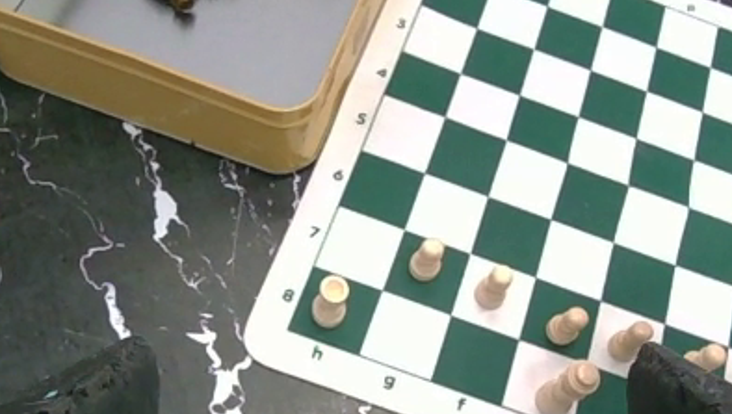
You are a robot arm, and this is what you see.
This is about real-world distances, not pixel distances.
spatial distance point (483,91) to point (207,195)	17.1 centimeters
estimated depth of point (34,136)	42.4 centimeters
depth of point (483,91)	47.3 centimeters
farther from camera (point (443,361) vs point (660,34))	point (660,34)
sensor-to-point (350,268) distance	41.0 centimeters
est. distance point (660,34) to point (34,136)	37.7 centimeters
